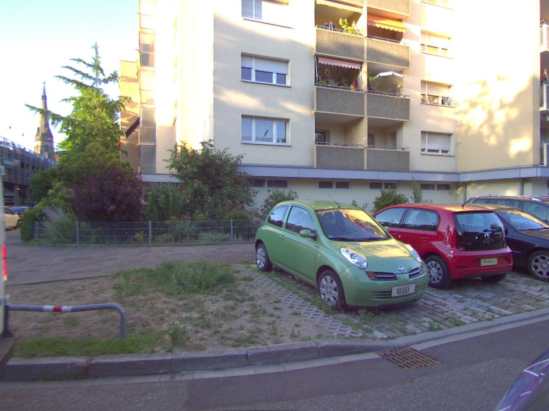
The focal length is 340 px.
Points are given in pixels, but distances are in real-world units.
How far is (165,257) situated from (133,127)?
24381 millimetres

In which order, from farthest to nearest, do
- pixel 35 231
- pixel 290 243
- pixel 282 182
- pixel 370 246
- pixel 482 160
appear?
pixel 482 160 → pixel 282 182 → pixel 35 231 → pixel 290 243 → pixel 370 246

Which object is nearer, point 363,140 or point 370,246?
point 370,246

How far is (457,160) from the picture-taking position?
2016 centimetres

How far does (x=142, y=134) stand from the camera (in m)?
25.3

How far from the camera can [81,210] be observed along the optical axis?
1051 centimetres

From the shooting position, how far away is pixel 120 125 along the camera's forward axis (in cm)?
3017

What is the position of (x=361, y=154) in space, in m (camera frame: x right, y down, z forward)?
(4.35, -2.45, 17.28)

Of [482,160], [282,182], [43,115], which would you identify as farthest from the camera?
[43,115]

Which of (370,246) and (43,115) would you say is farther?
(43,115)

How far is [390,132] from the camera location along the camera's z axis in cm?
1990

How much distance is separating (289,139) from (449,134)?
10.3m

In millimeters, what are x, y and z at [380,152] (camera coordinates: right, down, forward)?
(5443, -2631, 17748)

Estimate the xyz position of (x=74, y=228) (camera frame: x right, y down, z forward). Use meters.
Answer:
(-6.53, 0.72, 10.86)

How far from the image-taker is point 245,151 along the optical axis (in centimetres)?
1545

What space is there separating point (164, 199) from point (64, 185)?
3.89 meters

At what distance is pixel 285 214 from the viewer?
258 inches

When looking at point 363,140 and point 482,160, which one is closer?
point 363,140

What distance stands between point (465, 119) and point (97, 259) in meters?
20.2

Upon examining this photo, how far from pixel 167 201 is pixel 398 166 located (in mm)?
12190

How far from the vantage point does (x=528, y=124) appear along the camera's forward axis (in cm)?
1696

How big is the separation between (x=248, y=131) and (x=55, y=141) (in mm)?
38504

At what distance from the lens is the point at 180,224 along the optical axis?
11.1m
